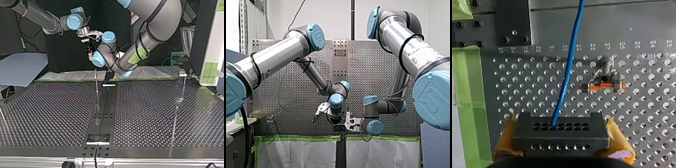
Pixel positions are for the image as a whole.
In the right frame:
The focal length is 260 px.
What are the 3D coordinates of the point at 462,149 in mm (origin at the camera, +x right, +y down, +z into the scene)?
(-176, 112, 450)

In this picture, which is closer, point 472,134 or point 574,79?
point 574,79

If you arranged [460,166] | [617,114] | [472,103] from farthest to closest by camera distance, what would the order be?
[460,166] > [472,103] > [617,114]

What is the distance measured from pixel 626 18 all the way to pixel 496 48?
194 mm

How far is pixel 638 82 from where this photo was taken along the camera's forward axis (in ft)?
1.230

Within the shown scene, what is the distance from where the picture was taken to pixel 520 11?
1.249ft

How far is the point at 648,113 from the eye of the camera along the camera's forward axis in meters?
0.381

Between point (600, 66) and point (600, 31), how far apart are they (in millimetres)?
49

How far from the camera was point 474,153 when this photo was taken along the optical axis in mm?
447

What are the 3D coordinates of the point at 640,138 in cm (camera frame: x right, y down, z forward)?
(11.2, 8.0, 39.1)

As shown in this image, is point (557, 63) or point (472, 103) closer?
point (557, 63)

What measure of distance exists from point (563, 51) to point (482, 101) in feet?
0.512

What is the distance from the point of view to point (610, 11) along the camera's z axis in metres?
0.364

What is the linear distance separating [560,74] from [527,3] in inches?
4.35

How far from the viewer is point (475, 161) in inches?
17.69

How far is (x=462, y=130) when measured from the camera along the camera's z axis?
44.2 centimetres

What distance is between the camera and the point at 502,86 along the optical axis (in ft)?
1.354

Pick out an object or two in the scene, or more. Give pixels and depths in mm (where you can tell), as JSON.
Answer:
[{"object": "black connector", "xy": [560, 132]}, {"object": "blue cable", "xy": [569, 57]}, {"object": "orange-tipped clip", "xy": [602, 85], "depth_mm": 222}]
